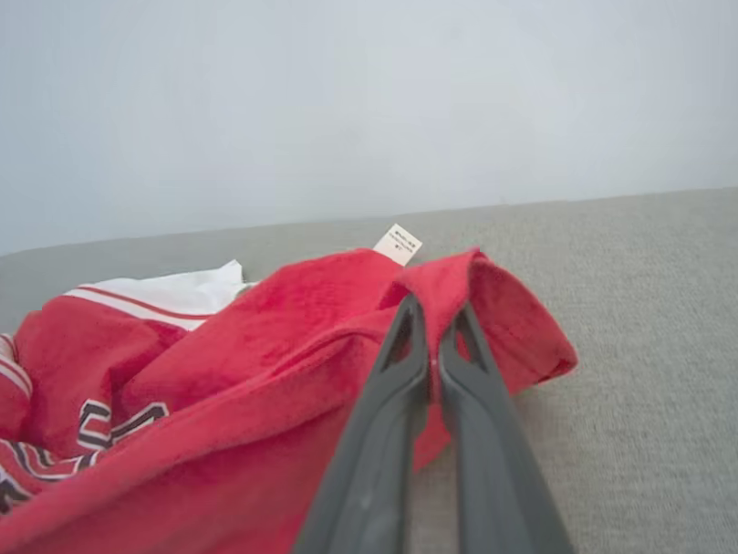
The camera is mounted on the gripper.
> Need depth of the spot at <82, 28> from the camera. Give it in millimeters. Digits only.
627
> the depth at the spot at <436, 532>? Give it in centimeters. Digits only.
16.9
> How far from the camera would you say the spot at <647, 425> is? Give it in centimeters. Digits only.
17.7
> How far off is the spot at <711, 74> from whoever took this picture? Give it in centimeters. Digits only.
43.7
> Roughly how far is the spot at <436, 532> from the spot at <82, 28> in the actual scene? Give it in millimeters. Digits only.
725
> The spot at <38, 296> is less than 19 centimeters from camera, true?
No.
